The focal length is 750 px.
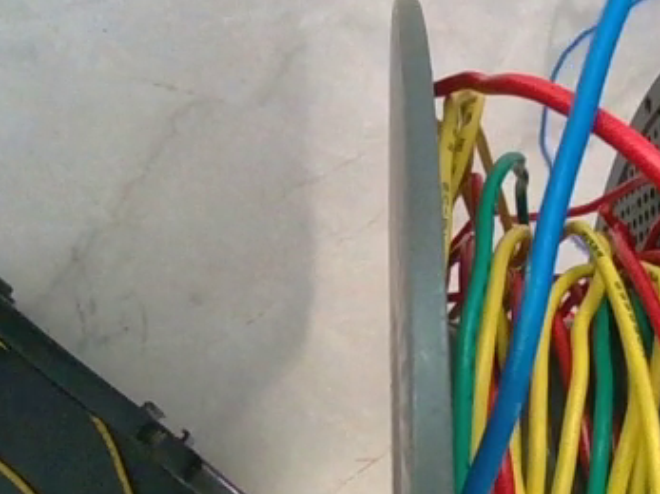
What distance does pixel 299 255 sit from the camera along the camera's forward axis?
0.342 metres

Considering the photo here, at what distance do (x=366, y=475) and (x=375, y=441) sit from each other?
0.050 feet

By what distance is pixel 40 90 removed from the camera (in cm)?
35.1

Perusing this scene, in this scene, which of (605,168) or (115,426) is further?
(605,168)

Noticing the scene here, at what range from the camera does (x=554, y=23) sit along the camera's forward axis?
0.396 meters

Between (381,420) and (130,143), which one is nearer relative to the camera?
(381,420)

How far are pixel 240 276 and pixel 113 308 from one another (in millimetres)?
54

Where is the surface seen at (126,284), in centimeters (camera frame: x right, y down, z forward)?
(-8.5, 1.6, 33.0)

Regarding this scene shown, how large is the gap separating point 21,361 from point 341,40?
0.675ft

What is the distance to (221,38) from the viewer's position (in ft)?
1.210

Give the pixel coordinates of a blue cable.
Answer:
(575,147)

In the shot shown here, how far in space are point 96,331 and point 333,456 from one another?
4.42 inches

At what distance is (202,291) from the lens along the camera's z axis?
33.3 centimetres

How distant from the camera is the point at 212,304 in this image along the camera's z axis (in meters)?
0.332

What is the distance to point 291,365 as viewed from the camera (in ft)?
1.074

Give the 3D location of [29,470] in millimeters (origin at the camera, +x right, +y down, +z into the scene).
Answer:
(-116, 87, 300)

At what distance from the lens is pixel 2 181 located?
13.25 inches

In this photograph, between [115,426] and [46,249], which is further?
[46,249]
